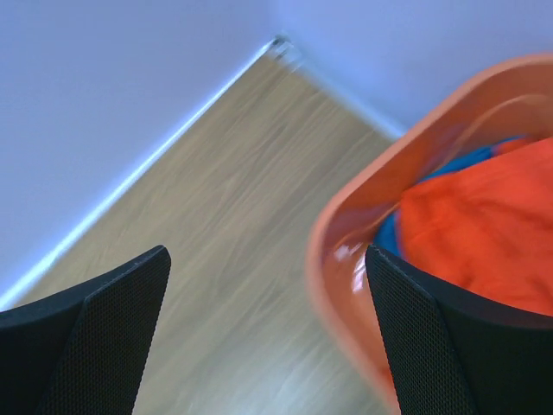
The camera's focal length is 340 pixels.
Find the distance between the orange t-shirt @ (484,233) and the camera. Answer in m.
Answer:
0.307 m, roughly.
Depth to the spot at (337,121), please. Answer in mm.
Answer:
About 479 mm.
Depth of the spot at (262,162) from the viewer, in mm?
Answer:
The depth is 494 mm.
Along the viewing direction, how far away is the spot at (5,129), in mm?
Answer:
About 401 mm from the camera.
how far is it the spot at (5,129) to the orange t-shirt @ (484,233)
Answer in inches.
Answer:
Somewhere around 21.1 in.
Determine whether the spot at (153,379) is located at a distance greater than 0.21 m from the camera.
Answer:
Yes
